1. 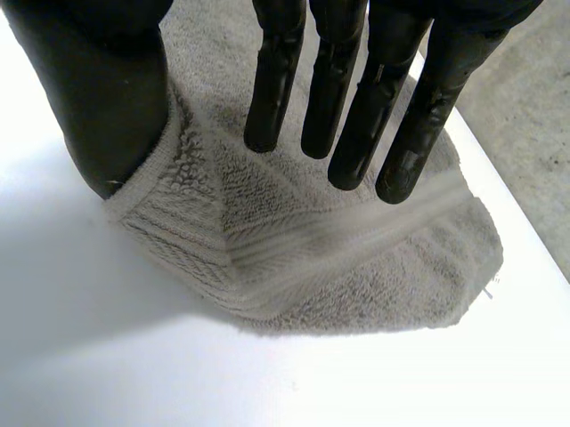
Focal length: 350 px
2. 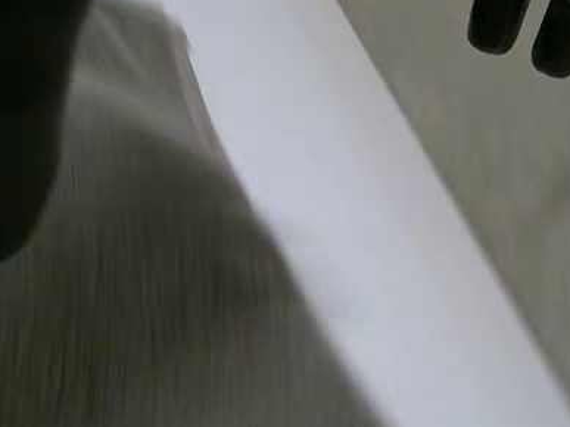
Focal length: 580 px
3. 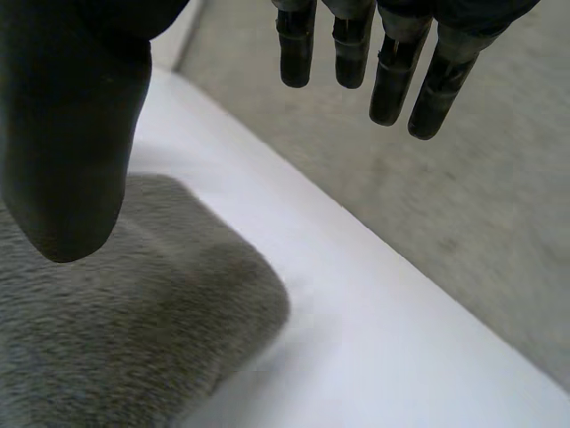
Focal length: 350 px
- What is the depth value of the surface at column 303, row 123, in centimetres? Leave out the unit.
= 74.7
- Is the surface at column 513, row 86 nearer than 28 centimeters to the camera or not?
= no
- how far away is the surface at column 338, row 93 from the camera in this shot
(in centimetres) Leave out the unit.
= 69.8
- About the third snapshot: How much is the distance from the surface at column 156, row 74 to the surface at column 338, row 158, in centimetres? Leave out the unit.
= 46.7
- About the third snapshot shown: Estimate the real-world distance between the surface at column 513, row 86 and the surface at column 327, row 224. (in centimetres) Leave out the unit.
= 36.5
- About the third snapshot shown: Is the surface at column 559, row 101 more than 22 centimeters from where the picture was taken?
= yes
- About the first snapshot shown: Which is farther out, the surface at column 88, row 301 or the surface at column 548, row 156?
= surface at column 548, row 156
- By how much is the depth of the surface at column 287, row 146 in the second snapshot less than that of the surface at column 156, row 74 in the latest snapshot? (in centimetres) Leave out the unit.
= 38.5
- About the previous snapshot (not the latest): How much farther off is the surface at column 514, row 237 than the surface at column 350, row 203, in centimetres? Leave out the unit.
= 14.6
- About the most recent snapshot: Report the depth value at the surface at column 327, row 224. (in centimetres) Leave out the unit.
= 59.5
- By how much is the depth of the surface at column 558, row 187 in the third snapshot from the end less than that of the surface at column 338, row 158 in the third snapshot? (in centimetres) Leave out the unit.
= 15.4
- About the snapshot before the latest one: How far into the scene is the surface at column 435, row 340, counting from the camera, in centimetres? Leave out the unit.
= 42.6
